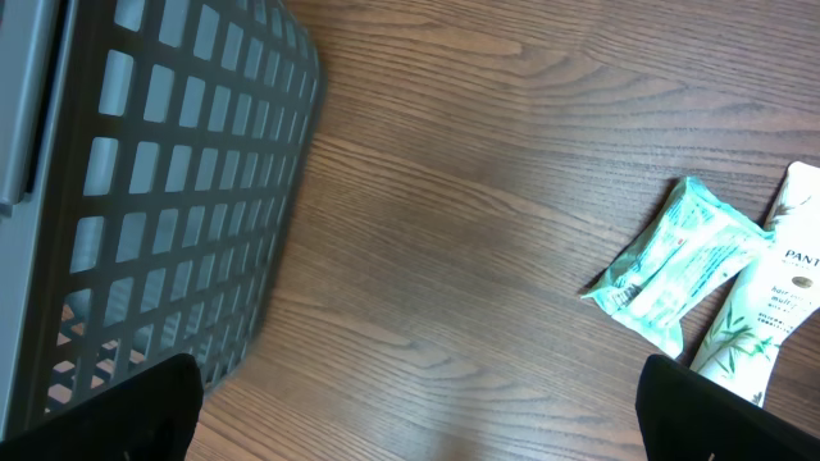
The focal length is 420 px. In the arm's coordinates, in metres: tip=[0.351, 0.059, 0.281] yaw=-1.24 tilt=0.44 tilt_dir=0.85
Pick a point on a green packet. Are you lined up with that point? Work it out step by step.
Green packet: at (701, 241)
Where the gripper would land: (482, 244)
Offset right in the image ≈ 0.162 m
Offset up in the image ≈ 0.011 m
Image right, in the arm's axes = (cos(yaw), sin(yaw)) = (cos(-1.24), sin(-1.24)) = (0.325, -0.946)
Image up, in the arm's axes = (-sin(yaw), cos(yaw)) = (0.946, 0.325)
Move = offset right × image right + offset up × image up = 0.162 × (0.325, -0.946) + 0.011 × (0.946, 0.325) = (0.063, -0.150) m
New position = tip + move = (0.351, 0.059) + (0.063, -0.150) = (0.414, -0.091) m
Distance to move = √(0.063² + (-0.150)²) = 0.163 m
Lined up (within 0.02 m)? 0.163 ≥ 0.02, so no
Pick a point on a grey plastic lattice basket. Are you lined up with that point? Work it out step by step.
Grey plastic lattice basket: at (144, 224)
Where the gripper would land: (482, 244)
Offset right in the image ≈ -0.161 m
Offset up in the image ≈ 0.027 m
Image right, in the arm's axes = (cos(yaw), sin(yaw)) = (cos(-1.24), sin(-1.24)) = (0.325, -0.946)
Image up, in the arm's axes = (-sin(yaw), cos(yaw)) = (0.946, 0.325)
Move = offset right × image right + offset up × image up = -0.161 × (0.325, -0.946) + 0.027 × (0.946, 0.325) = (-0.027, 0.161) m
New position = tip + move = (0.351, 0.059) + (-0.027, 0.161) = (0.324, 0.220) m
Distance to move = √((-0.027)² + 0.161²) = 0.163 m
Lined up (within 0.02 m)? 0.163 ≥ 0.02, so no
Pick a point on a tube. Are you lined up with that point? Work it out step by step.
Tube: at (773, 301)
Where the gripper would land: (482, 244)
Offset right in the image ≈ 0.207 m
Offset up in the image ≈ -0.030 m
Image right, in the arm's axes = (cos(yaw), sin(yaw)) = (cos(-1.24), sin(-1.24)) = (0.325, -0.946)
Image up, in the arm's axes = (-sin(yaw), cos(yaw)) = (0.946, 0.325)
Move = offset right × image right + offset up × image up = 0.207 × (0.325, -0.946) + (-0.030) × (0.946, 0.325) = (0.039, -0.206) m
New position = tip + move = (0.351, 0.059) + (0.039, -0.206) = (0.390, -0.147) m
Distance to move = √(0.039² + (-0.206)²) = 0.210 m
Lined up (within 0.02 m)? 0.210 ≥ 0.02, so no
